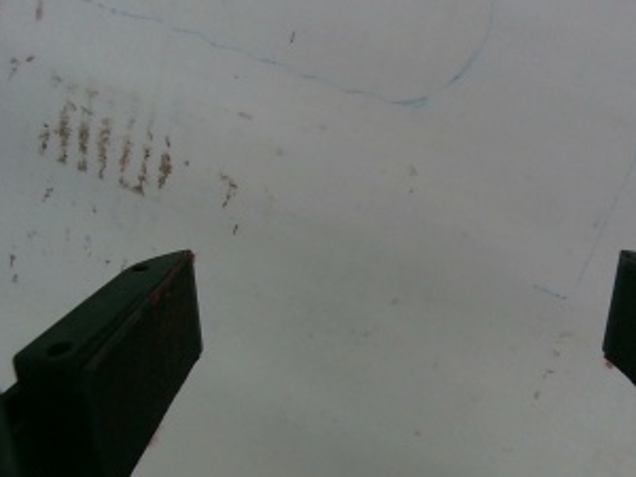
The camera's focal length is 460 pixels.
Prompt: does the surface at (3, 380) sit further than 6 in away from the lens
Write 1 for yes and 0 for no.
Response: 1

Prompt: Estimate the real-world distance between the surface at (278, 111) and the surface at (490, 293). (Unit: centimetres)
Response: 13.4 cm

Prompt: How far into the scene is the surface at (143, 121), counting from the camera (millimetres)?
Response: The surface at (143, 121) sits about 246 mm away.

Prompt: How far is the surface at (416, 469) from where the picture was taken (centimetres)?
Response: About 24.1 cm.

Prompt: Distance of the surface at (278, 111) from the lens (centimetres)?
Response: The depth is 22.6 cm.

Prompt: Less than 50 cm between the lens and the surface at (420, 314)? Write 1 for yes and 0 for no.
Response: 1

